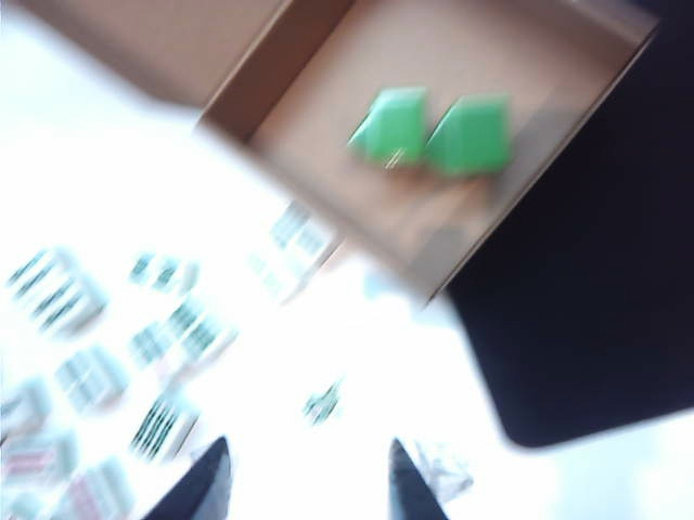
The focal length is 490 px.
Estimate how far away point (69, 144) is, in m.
0.405
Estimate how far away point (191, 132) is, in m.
0.385
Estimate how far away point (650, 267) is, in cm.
31.3
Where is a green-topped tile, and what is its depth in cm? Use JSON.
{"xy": [468, 143], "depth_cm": 29.4}
